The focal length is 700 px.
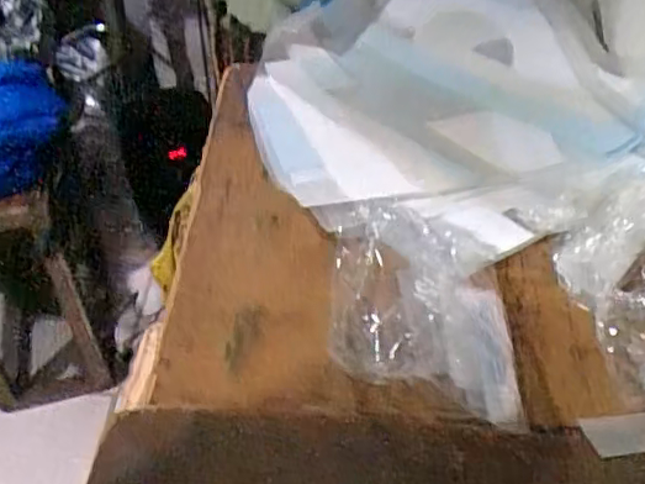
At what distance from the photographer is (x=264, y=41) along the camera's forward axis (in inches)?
40.93

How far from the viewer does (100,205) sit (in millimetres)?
1839

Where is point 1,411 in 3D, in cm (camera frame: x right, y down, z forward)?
(-69.6, 36.8, 152.8)

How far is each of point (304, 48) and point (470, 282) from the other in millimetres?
460

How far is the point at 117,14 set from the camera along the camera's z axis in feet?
6.153

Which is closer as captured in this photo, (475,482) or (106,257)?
(475,482)

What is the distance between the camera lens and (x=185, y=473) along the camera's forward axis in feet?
2.162

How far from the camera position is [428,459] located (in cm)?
65.5

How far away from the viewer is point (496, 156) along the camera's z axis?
3.299 ft

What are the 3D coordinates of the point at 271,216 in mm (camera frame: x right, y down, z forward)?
(-65, -33, 894)

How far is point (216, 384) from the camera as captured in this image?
71.0 cm

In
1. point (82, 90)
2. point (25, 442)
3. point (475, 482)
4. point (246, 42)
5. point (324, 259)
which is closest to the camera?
point (475, 482)

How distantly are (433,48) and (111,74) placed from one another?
3.361 ft

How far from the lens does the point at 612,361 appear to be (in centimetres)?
71.5

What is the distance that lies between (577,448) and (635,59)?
0.703 m

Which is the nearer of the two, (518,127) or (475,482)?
(475,482)

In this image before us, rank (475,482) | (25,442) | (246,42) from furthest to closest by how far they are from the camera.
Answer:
(25,442) → (246,42) → (475,482)

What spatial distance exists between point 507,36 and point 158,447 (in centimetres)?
85.3

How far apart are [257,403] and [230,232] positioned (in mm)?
284

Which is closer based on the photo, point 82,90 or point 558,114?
point 558,114

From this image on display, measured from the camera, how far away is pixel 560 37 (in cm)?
111.1

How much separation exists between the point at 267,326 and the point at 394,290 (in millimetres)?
157

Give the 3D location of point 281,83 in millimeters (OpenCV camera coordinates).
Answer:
(-62, -243, 1059)
